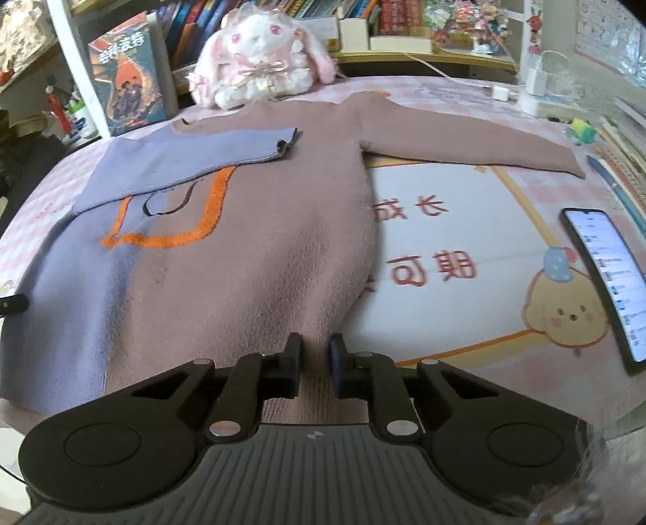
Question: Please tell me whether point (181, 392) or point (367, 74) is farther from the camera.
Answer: Point (367, 74)

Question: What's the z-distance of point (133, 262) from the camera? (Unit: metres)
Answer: Approximately 0.204 meters

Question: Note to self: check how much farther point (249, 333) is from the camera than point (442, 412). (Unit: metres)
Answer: Approximately 0.088 meters

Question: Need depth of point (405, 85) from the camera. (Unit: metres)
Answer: Approximately 0.416 meters

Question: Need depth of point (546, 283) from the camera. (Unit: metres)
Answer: Approximately 0.169 meters

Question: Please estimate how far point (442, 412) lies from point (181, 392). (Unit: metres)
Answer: Approximately 0.065 meters

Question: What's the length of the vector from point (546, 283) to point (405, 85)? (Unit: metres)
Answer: Approximately 0.400 meters

